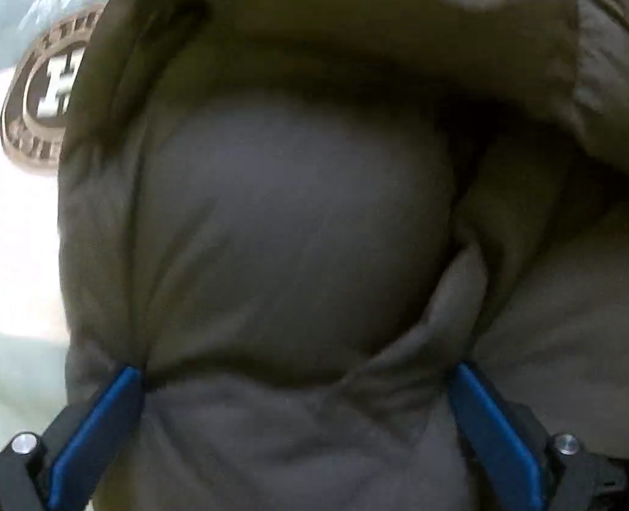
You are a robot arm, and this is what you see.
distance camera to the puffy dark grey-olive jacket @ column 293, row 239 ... 0.101 metres.
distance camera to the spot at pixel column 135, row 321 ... 0.108 metres.
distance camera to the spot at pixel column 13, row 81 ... 0.129 metres.
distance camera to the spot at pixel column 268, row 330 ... 0.101 metres.
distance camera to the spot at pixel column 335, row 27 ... 0.094 metres.
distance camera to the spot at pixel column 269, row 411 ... 0.102 metres.
